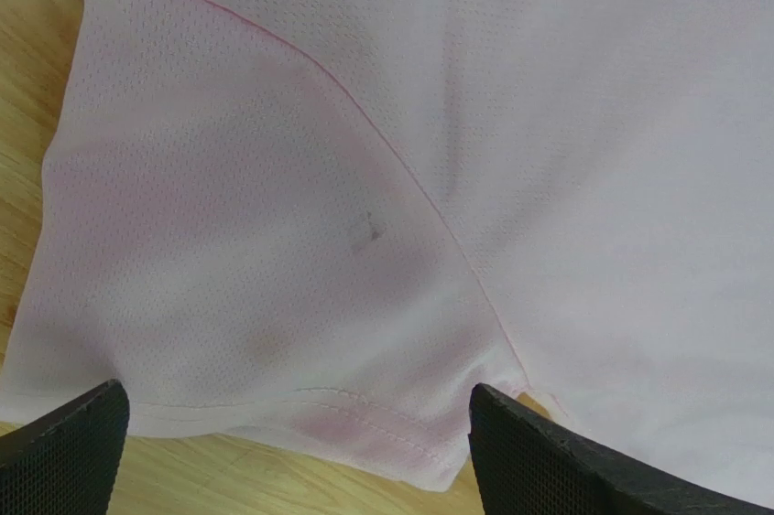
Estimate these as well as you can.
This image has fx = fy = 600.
the white t-shirt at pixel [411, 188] left-right relation to gripper = right
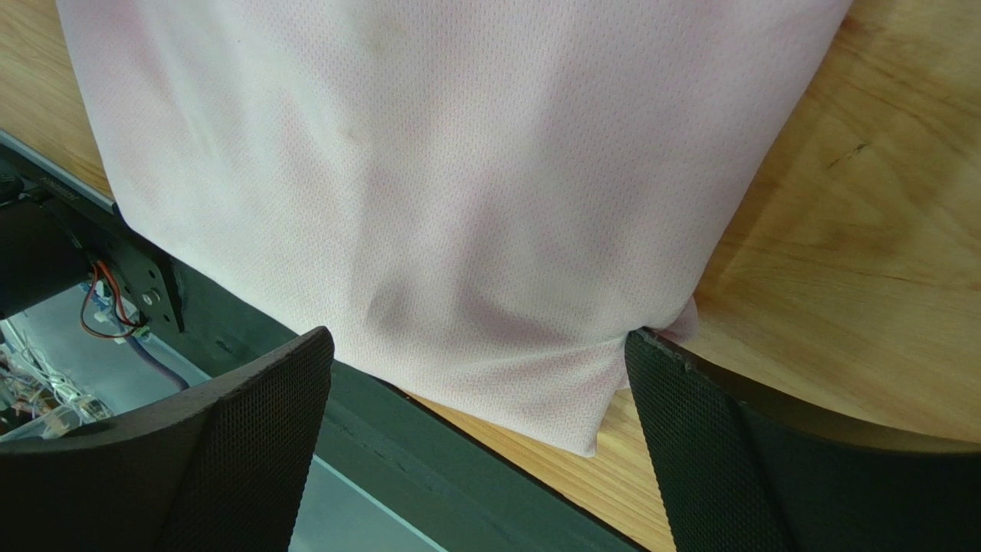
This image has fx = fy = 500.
the pink cloth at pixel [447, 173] left-right relation to gripper = left
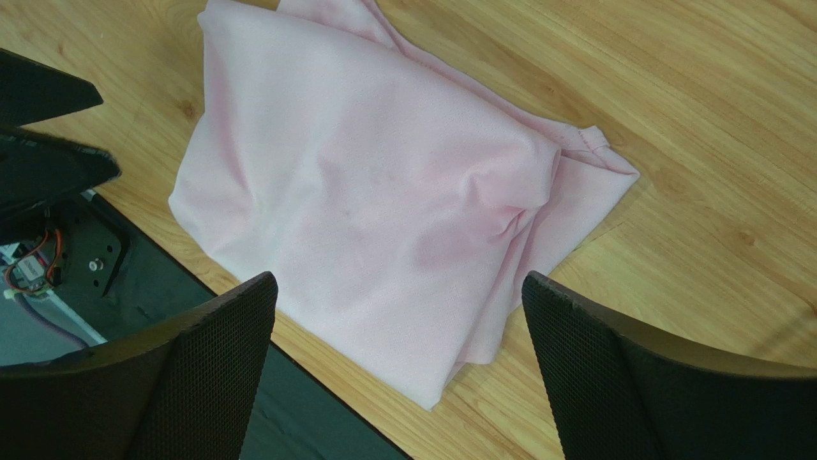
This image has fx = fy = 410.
the pink cloth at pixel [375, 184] left-right relation to gripper = left
